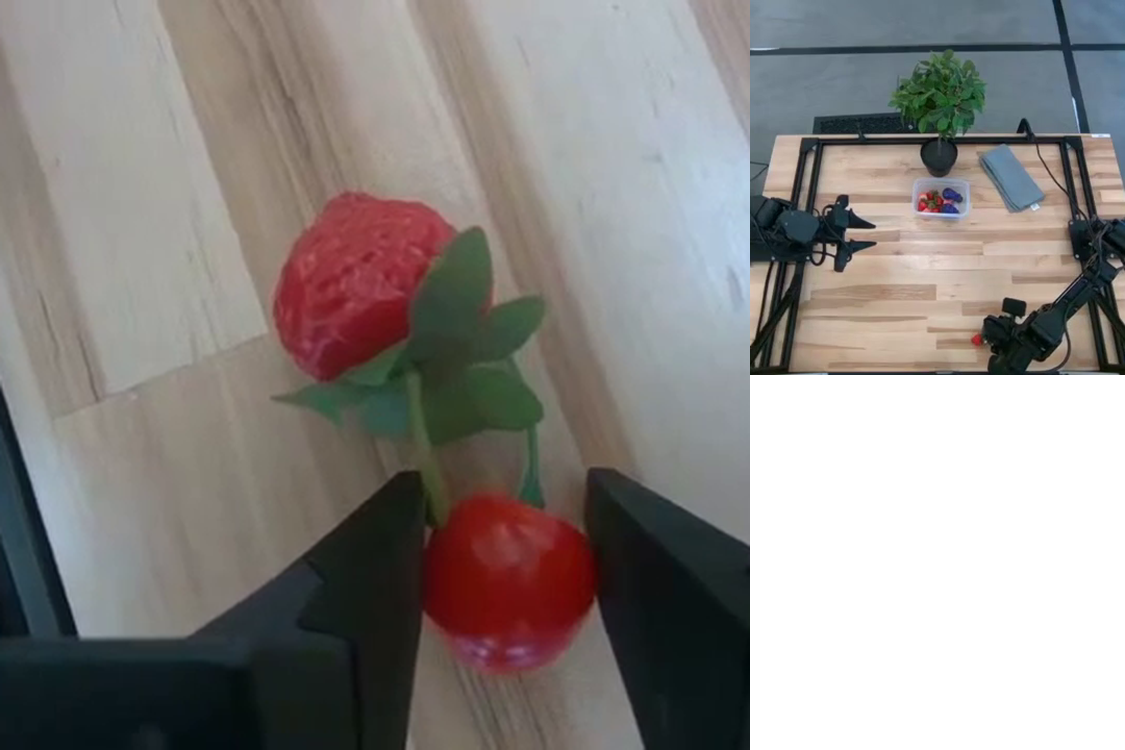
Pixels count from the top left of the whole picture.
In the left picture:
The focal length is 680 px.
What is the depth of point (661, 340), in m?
0.11
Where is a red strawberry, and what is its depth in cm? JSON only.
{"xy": [353, 282], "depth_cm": 9.1}
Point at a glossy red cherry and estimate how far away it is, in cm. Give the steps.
Pixel: (502, 578)
Endpoints: (468, 664), (538, 508)
Apparent span = sqrt((538 - 468)**2 + (664 - 508)**2) = 171 px
True span ~ 2.4 cm
Distance = focal length * true span / apparent span = 680 * 2.4 / 171 = 9.5 cm
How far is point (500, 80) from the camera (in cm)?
11.7
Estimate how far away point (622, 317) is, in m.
0.11
